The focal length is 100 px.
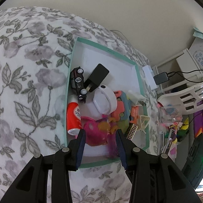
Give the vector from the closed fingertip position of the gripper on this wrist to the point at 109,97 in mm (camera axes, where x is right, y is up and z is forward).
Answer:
(17, 51, 48)

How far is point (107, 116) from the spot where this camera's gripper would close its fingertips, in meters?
0.087

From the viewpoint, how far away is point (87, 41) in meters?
0.223

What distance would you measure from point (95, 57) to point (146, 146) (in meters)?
0.300

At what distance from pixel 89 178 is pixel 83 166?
2.16 inches

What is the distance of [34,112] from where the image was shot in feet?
0.461

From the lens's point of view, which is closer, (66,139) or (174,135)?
(66,139)

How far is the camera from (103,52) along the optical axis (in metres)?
0.269

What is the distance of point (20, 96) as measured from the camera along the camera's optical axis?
13.0 centimetres

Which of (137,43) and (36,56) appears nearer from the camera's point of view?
(36,56)

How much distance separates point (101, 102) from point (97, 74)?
0.057 m

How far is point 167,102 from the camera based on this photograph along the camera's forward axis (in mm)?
418

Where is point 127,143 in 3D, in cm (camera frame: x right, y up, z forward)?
(2.6, -4.2, 8.6)

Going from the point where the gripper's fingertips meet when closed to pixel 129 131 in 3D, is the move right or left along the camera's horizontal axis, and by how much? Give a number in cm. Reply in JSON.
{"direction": "right", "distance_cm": 6.5}

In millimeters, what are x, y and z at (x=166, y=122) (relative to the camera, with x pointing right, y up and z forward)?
(308, -93, 370)

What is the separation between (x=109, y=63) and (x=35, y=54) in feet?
0.686

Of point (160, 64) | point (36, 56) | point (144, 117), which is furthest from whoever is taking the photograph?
point (160, 64)

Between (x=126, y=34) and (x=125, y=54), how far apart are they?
165 millimetres

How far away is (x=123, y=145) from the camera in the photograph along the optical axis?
0.084 meters

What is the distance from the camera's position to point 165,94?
390 millimetres

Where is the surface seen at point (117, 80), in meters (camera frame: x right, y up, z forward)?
(0.047, 0.061, 0.273)

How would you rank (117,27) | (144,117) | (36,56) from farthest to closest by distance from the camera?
(117,27)
(144,117)
(36,56)

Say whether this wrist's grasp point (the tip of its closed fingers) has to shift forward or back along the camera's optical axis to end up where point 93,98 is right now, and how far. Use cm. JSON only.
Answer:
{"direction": "forward", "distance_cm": 7.7}

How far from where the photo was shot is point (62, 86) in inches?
7.24

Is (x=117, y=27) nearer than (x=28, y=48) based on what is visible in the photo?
No

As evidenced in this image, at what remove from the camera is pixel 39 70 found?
0.164m

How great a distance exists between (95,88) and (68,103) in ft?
0.208
